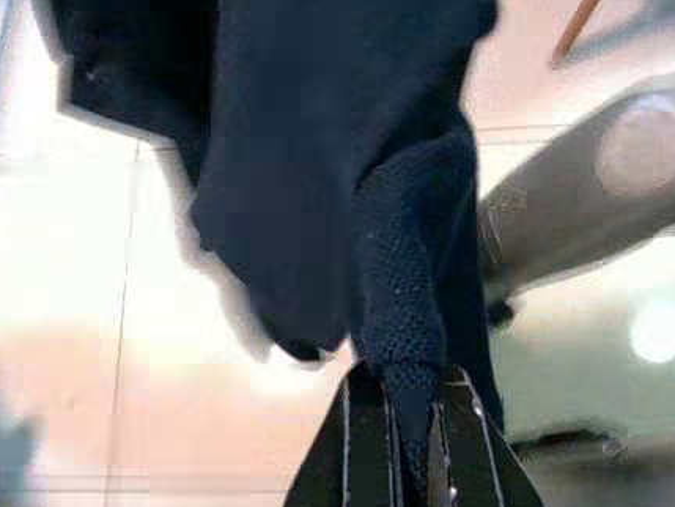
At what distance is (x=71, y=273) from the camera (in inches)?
42.60

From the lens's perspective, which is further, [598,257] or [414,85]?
[598,257]

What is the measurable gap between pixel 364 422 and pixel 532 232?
15.79 inches

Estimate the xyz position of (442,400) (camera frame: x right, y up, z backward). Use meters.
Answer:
(0.014, -0.020, -0.084)

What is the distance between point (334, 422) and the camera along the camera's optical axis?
0.084 metres

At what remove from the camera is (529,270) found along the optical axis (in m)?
0.494

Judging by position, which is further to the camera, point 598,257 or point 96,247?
point 96,247

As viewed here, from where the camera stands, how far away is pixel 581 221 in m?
0.415

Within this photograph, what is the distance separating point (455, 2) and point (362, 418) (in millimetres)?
72

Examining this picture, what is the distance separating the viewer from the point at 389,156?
108mm

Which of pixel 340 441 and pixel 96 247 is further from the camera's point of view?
pixel 96 247

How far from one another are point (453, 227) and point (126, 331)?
1.009 metres

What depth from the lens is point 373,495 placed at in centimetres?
7.2

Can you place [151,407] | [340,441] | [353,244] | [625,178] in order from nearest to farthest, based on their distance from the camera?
[340,441], [353,244], [625,178], [151,407]

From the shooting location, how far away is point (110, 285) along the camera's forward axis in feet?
3.509

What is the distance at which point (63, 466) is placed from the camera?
98.1cm

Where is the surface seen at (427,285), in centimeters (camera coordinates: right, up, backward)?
(1.3, -0.5, -9.5)

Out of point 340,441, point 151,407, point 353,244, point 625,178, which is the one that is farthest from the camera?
point 151,407

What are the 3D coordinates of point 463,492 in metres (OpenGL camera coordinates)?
(0.014, -0.028, -0.071)

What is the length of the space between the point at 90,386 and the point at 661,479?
0.876 metres

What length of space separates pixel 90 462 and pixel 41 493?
0.087 m

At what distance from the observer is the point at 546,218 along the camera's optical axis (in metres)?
0.439
